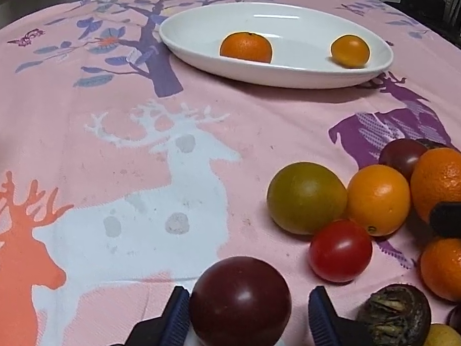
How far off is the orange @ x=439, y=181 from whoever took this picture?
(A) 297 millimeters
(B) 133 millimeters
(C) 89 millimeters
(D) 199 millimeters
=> B
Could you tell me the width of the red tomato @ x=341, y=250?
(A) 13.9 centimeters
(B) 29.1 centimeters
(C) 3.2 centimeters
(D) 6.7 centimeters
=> C
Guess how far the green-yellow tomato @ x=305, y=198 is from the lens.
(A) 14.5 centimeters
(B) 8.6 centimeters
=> A
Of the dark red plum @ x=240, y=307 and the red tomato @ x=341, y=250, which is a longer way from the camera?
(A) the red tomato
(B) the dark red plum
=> A
